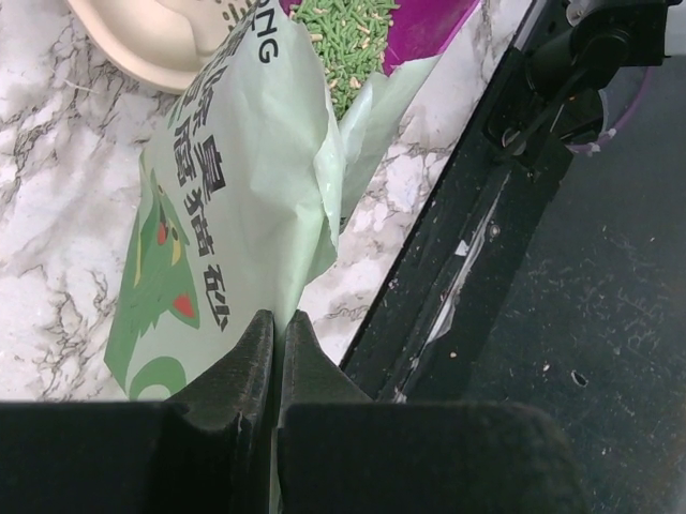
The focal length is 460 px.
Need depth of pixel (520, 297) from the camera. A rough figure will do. Pixel (520, 297) sits about 50 centimeters away.
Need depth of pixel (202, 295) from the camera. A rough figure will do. Pixel (202, 295) sits about 17 centimeters away.
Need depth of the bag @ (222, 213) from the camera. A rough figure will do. The bag @ (222, 213) sits about 15 centimeters away.
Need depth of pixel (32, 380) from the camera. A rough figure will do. Pixel (32, 380) sits about 32 centimeters away.
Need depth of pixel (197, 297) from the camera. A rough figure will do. Pixel (197, 297) sits about 17 centimeters away.
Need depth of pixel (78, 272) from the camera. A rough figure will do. Pixel (78, 272) sits about 33 centimeters away.
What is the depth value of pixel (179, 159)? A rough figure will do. It's roughly 18 centimeters from the lens.
